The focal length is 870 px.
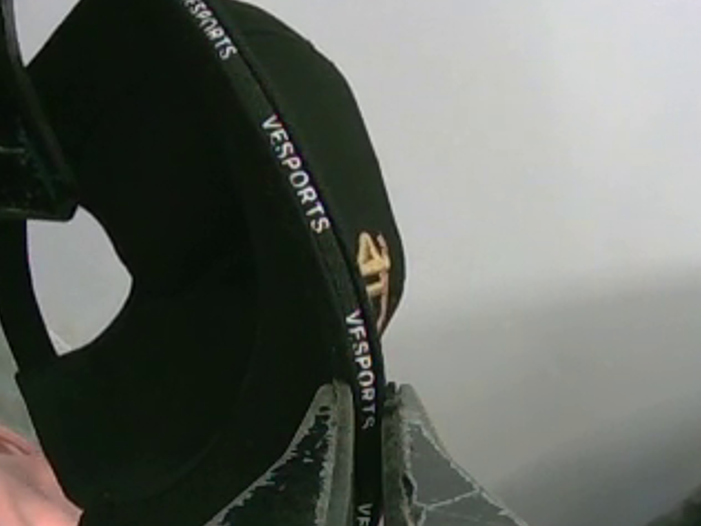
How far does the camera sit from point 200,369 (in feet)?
0.757

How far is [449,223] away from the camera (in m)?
0.661

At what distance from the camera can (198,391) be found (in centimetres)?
22.8

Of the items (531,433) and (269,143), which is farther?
(531,433)

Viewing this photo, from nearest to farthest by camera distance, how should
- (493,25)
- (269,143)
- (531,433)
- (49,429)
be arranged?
(269,143) → (49,429) → (493,25) → (531,433)

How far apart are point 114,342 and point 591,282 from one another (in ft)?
1.577

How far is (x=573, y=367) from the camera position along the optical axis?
27.21 inches

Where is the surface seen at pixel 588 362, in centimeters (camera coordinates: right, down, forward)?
(19.3, 8.1, 68.9)

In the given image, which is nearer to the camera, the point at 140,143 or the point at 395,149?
the point at 140,143

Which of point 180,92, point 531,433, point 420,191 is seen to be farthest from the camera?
point 531,433

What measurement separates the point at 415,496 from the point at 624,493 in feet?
2.301

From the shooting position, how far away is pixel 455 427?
727mm

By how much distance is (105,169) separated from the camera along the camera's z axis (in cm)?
26.4

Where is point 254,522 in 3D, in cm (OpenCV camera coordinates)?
(-1.0, 2.6, 8.5)

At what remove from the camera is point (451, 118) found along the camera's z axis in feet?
2.076

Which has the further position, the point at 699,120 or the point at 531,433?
the point at 531,433

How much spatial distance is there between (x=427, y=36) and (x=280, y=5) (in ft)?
0.348

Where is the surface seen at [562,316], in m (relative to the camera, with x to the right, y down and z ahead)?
(0.167, 0.042, 0.676)

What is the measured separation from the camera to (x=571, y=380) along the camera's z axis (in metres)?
0.697

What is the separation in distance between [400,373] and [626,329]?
185 mm

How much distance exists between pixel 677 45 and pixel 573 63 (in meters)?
0.071

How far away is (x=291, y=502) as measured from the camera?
9.1cm

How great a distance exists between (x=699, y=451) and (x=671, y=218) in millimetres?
210
